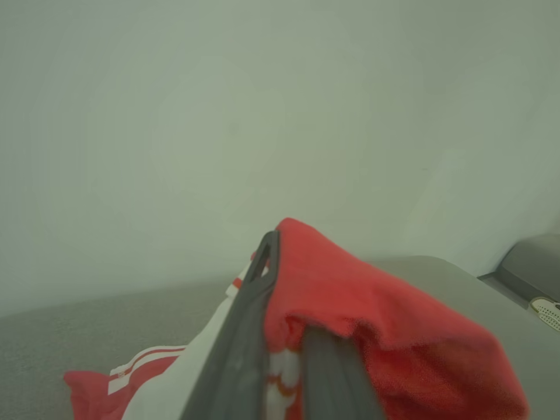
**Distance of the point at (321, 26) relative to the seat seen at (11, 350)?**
47.4 cm.

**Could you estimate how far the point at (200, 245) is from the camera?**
43.2 cm.

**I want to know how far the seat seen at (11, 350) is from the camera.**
24.5 cm.

